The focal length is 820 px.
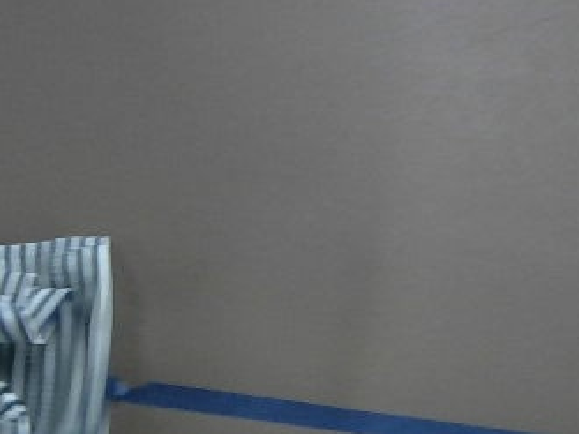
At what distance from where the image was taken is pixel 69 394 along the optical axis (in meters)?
0.335

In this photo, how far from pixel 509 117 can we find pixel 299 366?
0.485 feet

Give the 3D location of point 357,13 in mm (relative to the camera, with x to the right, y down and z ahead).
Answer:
(32, -95, 380)

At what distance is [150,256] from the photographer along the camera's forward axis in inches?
14.05

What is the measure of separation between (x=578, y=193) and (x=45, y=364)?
0.243 meters

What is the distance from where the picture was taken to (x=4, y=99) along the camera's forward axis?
367 mm

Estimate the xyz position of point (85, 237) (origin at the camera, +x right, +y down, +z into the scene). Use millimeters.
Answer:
(-89, 9, 357)

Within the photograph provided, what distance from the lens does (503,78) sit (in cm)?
37.7

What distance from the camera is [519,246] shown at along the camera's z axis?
1.192ft

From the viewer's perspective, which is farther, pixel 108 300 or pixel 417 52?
pixel 417 52

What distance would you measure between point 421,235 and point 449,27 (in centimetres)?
10.0

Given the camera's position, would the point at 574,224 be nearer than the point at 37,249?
No

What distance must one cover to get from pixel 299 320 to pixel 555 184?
0.131m

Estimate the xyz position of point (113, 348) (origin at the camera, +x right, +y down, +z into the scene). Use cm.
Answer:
(-7.5, 5.6, 35.0)

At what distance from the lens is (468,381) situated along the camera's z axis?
13.87 inches

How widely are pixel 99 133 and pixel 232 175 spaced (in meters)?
0.063

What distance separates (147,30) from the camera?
37.5 centimetres

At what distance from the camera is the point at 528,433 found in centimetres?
34.9

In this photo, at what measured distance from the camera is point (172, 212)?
361 mm

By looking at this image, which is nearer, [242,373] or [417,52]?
[242,373]

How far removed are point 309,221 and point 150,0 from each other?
12.7cm
